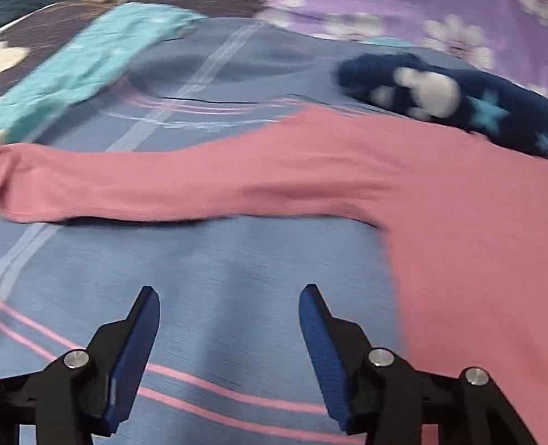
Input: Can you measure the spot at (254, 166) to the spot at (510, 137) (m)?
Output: 0.359 meters.
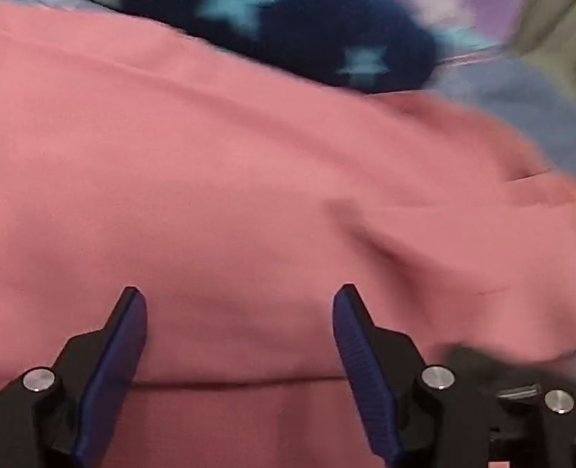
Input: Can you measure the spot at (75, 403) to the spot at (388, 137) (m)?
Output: 0.238 meters.
